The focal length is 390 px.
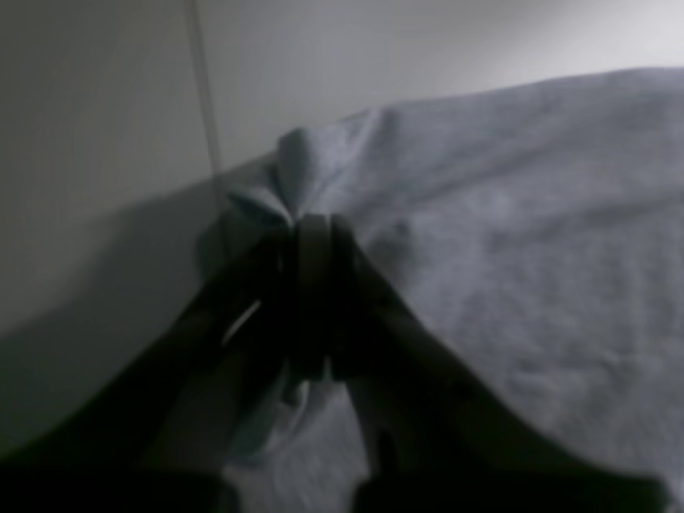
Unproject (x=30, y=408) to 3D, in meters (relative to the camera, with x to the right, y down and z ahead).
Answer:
(-0.099, 0.048, 0.113)

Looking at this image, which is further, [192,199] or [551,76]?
[551,76]

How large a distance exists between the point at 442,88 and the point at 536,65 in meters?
0.048

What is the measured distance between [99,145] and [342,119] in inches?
3.26

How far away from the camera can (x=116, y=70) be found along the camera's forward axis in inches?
4.69

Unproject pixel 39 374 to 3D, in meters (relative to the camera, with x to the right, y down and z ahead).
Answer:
(-0.096, 0.038, 0.114)

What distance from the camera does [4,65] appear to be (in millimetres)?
109

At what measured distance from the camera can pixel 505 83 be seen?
0.167m

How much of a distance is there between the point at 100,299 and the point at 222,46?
9.4cm

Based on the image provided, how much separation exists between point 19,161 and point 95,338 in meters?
0.060

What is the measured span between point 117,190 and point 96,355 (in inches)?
2.14

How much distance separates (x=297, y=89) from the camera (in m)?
0.138

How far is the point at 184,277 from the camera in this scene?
0.416 feet

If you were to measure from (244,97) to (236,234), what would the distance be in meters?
0.047

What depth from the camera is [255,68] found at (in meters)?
0.133

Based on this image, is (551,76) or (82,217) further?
(551,76)

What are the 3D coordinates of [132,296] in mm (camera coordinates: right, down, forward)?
(-70, 13, 122)

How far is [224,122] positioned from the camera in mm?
130

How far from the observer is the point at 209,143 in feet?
0.421

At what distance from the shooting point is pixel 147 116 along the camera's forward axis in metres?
0.122
